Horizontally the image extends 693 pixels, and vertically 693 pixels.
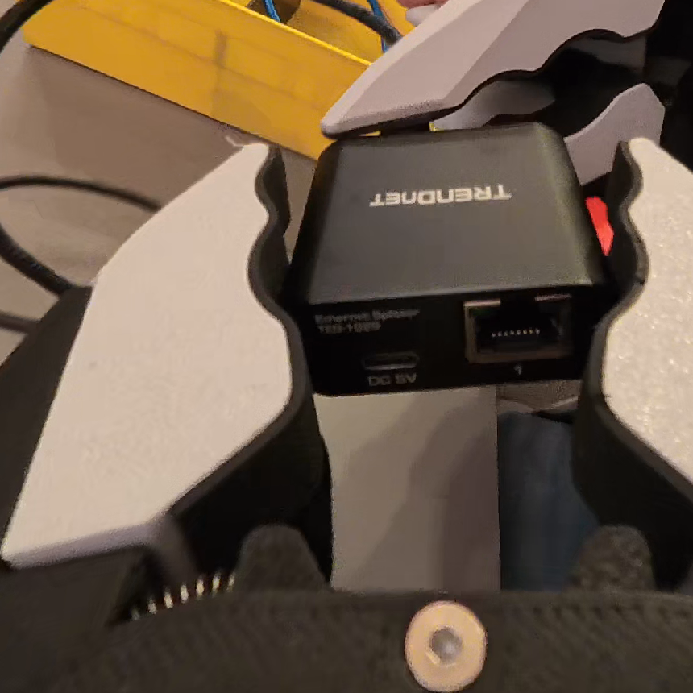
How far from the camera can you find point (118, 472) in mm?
75

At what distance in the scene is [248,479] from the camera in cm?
7.5

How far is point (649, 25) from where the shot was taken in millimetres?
146

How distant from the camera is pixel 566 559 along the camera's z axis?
0.375 meters

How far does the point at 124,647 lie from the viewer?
0.193ft

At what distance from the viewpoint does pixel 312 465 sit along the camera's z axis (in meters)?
0.083

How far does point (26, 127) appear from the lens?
41.1 cm
